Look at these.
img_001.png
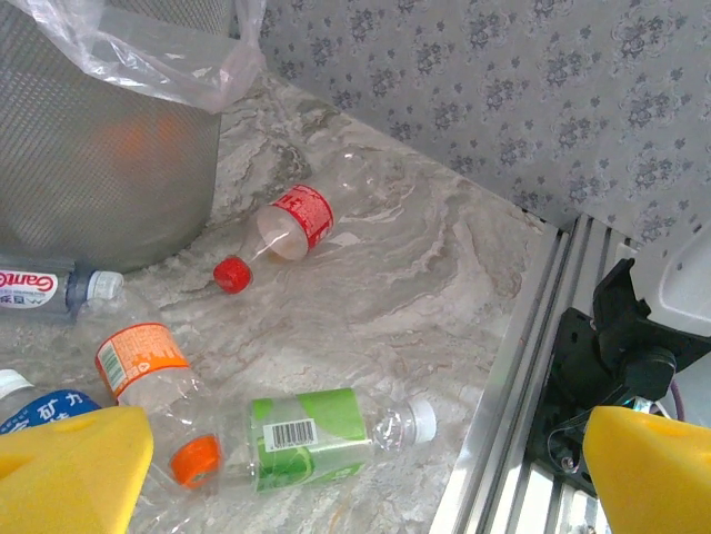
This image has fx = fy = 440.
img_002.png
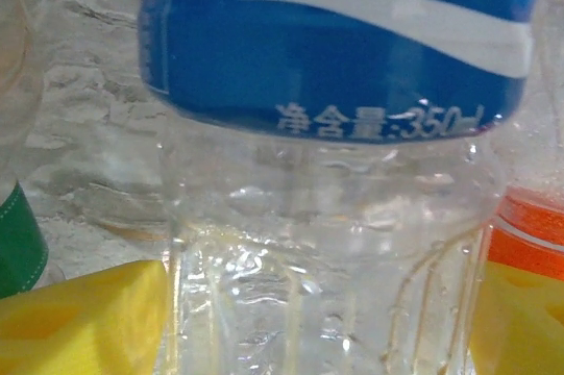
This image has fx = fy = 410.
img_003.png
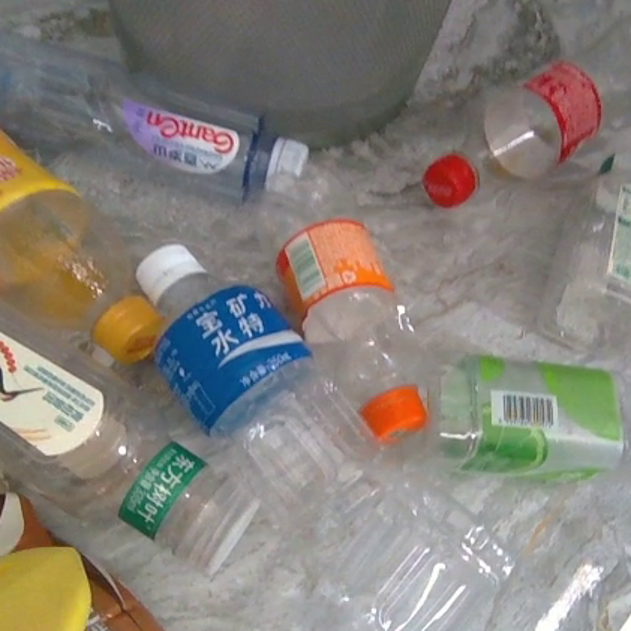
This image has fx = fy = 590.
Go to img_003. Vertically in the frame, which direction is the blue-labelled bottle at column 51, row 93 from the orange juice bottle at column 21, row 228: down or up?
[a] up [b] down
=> [a]
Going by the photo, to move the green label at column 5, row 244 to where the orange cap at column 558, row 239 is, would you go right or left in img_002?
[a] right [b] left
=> [a]
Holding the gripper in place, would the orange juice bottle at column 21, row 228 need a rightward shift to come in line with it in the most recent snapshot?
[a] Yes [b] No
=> [a]
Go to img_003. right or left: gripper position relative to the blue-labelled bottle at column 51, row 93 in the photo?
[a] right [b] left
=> [a]
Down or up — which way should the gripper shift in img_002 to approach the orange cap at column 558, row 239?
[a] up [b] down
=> [a]
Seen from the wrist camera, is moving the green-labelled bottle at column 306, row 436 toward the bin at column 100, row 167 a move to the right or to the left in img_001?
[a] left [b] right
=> [a]
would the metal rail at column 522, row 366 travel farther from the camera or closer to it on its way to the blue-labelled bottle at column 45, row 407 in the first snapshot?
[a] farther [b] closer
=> [b]
